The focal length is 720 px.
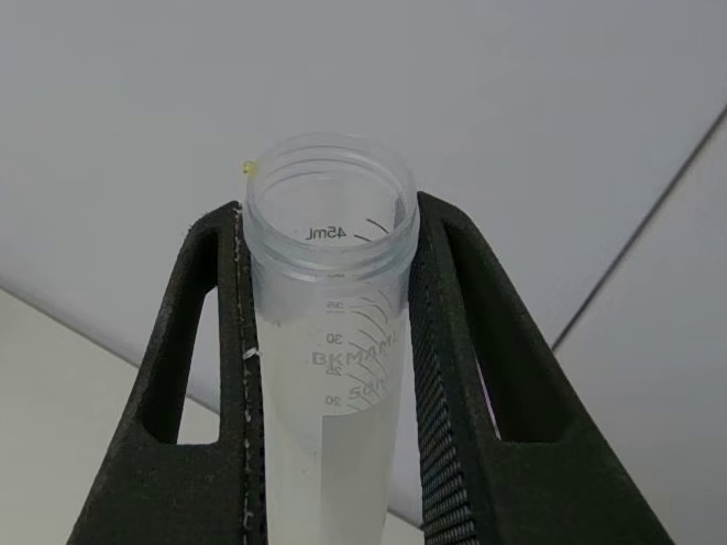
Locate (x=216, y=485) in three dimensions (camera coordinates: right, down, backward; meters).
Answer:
(-0.022, 0.031, -0.103)

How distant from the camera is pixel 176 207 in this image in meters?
0.414

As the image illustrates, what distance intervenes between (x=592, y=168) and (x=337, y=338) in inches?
8.74

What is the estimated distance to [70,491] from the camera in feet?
1.248

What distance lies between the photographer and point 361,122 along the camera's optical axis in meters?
0.361

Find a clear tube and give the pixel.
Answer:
[331, 324]

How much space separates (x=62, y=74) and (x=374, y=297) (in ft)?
1.042

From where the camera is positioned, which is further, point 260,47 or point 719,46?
point 260,47

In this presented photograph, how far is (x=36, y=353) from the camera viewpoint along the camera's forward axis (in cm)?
44.5

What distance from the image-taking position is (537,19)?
31.8 centimetres

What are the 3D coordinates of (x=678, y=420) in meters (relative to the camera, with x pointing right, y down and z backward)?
(0.160, 0.076, -0.393)

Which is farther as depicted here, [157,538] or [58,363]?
[58,363]

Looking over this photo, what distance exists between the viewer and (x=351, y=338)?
0.529ft

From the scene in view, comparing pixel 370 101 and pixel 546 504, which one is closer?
pixel 546 504

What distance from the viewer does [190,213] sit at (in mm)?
414

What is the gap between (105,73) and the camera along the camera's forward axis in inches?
15.15

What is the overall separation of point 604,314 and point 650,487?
111 mm

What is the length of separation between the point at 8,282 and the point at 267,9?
0.281 m
